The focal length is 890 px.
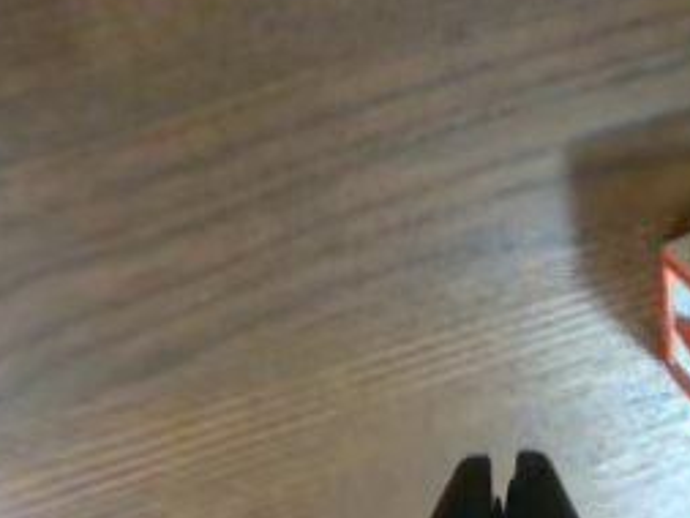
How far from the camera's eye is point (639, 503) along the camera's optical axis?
18.8cm

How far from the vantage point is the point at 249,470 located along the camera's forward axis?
16.2 cm

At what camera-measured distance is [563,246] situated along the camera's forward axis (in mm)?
154

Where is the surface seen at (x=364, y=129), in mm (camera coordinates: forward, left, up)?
(137, -3, 20)

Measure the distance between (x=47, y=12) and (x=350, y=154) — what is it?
4.5 centimetres

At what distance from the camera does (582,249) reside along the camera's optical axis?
0.155 metres

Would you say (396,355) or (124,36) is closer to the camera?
(124,36)

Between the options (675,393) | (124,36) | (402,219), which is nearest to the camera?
(124,36)

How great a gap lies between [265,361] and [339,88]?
4.7 centimetres

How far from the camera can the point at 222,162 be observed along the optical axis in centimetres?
13.5

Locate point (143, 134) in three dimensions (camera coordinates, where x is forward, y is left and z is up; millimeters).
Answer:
(131, 28, 18)

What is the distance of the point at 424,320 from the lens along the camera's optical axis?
0.155 m

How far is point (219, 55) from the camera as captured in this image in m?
0.128

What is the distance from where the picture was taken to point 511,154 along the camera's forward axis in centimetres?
14.4

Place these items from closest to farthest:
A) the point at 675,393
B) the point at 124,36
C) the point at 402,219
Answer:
the point at 124,36
the point at 402,219
the point at 675,393

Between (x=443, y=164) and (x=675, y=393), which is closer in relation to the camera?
(x=443, y=164)

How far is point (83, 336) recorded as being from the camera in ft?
0.471

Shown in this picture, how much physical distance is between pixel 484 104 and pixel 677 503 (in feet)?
0.354

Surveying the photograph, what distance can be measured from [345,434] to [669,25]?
0.298ft

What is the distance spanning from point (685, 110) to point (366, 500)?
3.64 inches

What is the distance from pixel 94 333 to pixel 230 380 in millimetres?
23

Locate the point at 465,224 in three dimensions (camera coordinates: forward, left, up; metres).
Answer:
(0.148, -0.020, 0.006)
